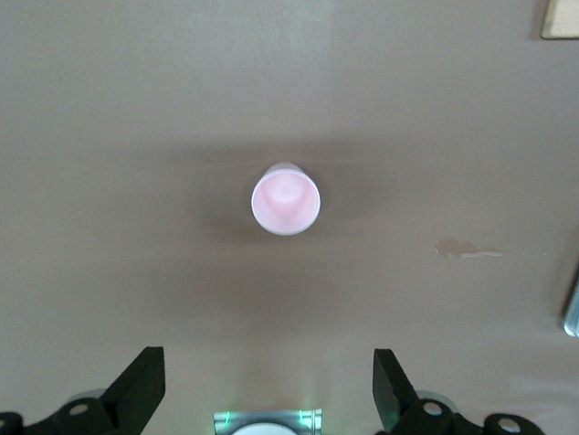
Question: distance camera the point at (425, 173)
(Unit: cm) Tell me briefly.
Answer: 47.8 cm from the camera.

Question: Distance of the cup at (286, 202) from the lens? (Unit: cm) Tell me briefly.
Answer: Somewhere near 47.7 cm.

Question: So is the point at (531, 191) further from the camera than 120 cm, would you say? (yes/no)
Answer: no

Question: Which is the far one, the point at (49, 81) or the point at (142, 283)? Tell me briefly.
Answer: The farther one is the point at (142, 283).

